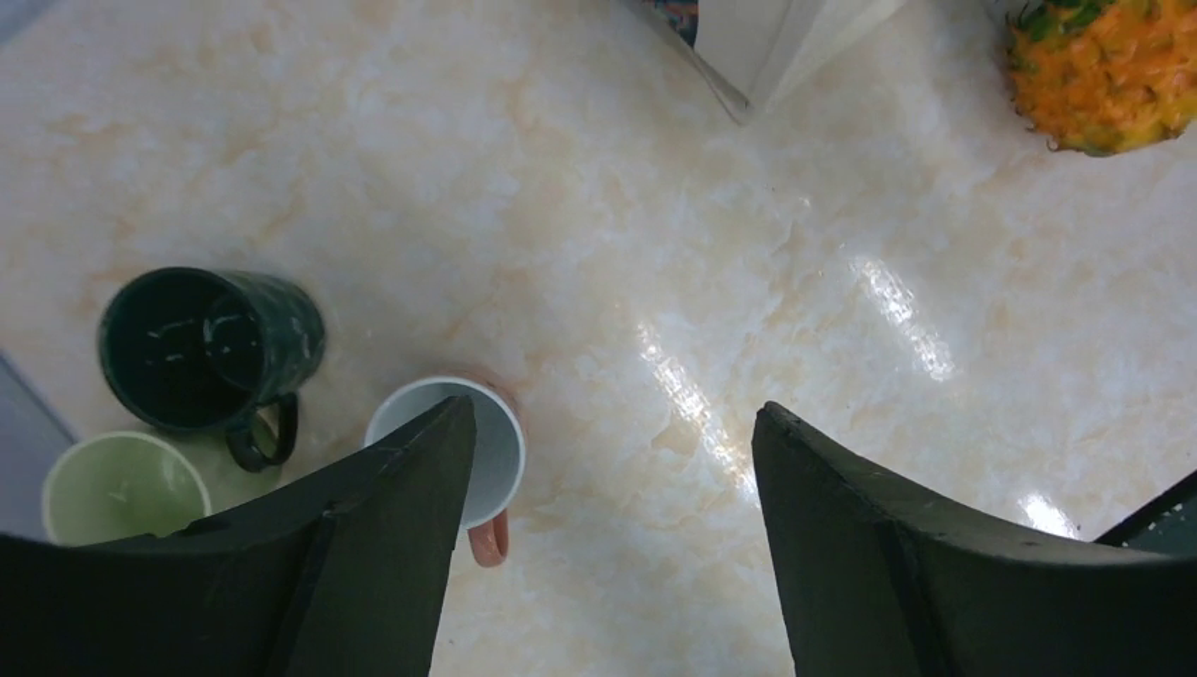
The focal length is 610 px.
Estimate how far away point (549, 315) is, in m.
0.406
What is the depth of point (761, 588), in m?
0.429
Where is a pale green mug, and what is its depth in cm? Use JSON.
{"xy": [134, 483], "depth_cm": 36.6}
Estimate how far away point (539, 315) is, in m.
0.405
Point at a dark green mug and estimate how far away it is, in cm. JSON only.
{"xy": [209, 332], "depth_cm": 39.0}
